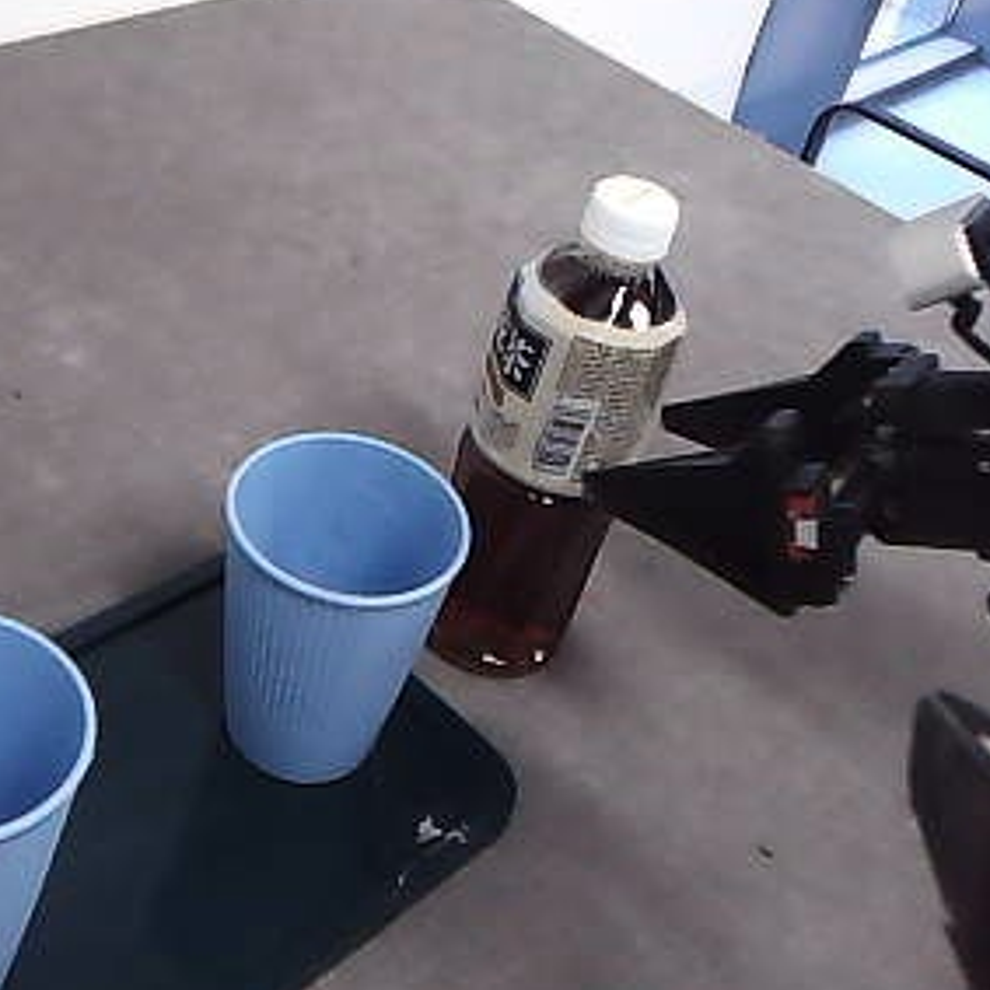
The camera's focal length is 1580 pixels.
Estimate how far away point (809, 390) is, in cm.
57.5
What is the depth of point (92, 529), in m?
0.67
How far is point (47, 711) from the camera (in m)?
0.46
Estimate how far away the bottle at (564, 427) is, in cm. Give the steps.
True span ≈ 6.0 cm
Opposite edges: (477, 397), (633, 451)
Span in pixels = √((633 - 477)² + (451 - 397)²) = 165 px
Distance = focal length × true span / span in pixels = 1580 × 6.0 / 165 = 57.5 cm
